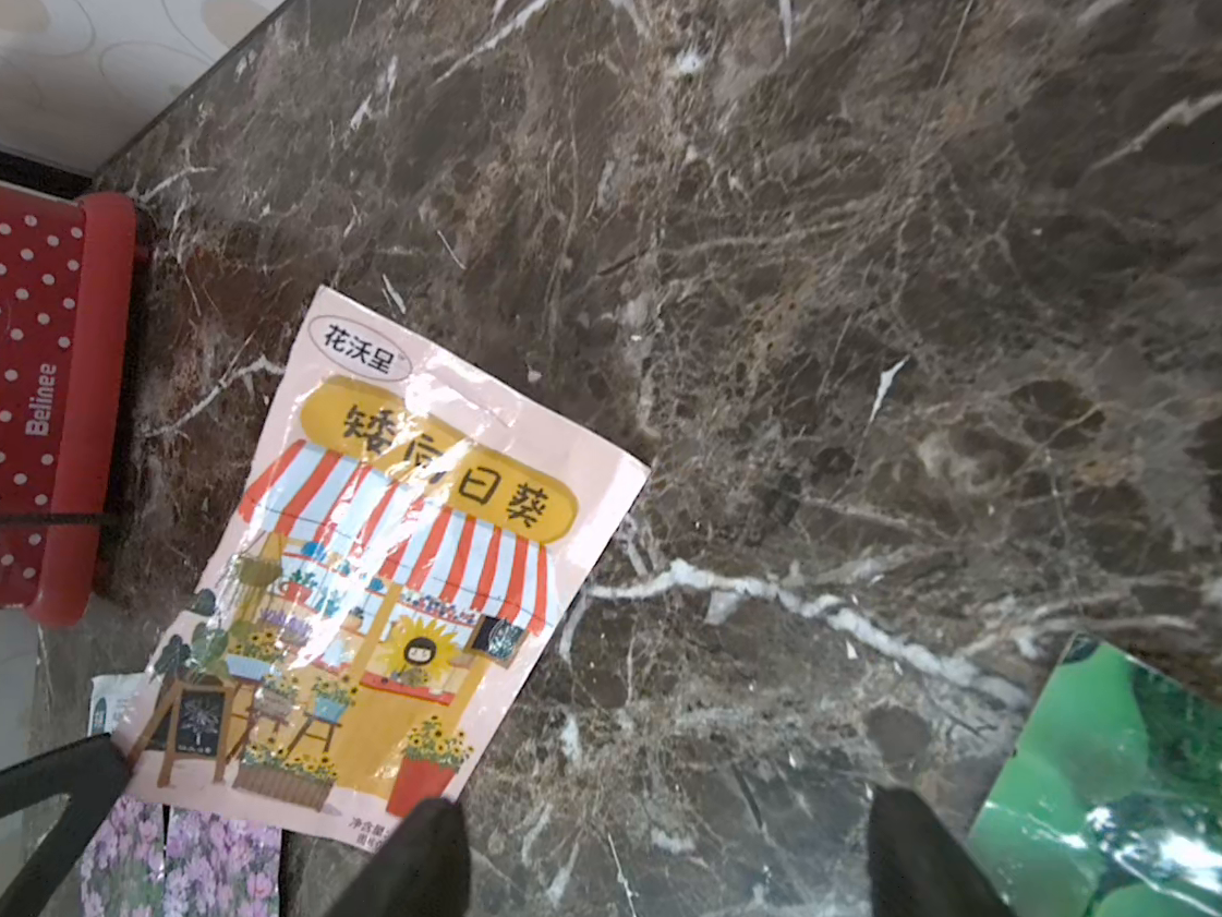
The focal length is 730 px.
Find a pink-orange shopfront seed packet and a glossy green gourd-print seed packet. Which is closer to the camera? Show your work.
Pink-orange shopfront seed packet: at (432, 507), depth ≈ 22.8 cm
Glossy green gourd-print seed packet: at (1195, 866), depth ≈ 14.6 cm
Comparison: 14.6 < 22.8
Closer: glossy green gourd-print seed packet
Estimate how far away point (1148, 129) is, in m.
0.167
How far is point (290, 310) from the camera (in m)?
0.394
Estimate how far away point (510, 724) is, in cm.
26.4
